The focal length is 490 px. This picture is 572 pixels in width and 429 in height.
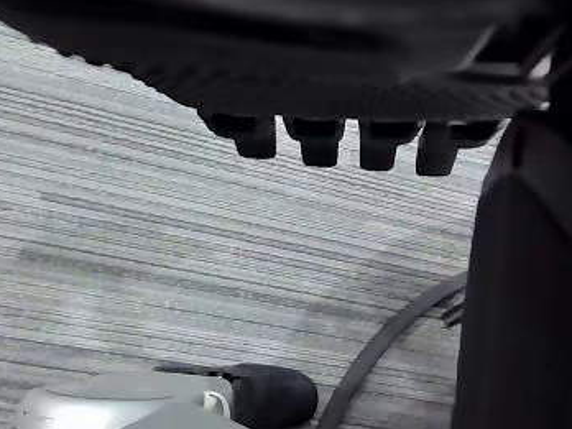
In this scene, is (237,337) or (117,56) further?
(237,337)

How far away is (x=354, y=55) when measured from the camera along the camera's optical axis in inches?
2.32

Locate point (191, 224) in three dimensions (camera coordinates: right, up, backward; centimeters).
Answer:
(-11.5, -1.3, -63.4)

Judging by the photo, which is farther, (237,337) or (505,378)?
(237,337)

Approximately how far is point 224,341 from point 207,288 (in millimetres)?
67

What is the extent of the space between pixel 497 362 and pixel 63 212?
630mm

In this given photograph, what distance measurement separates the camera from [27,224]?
24.16 inches

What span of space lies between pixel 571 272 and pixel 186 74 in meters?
0.056

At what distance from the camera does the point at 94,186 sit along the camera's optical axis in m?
0.630

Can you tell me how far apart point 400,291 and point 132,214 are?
0.356 meters

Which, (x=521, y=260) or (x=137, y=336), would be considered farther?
(x=137, y=336)

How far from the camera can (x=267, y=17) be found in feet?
0.176

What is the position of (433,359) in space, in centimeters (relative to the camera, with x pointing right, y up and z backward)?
(20.0, -19.7, -64.3)

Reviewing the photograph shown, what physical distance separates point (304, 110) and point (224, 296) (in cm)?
55.8

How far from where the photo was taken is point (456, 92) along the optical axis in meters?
0.068

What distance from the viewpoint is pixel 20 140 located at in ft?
2.072

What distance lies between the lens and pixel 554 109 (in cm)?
5.8

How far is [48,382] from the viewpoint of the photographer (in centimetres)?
58.3

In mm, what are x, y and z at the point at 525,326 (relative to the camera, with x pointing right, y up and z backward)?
(28, -13, -53)

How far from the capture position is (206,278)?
623 mm
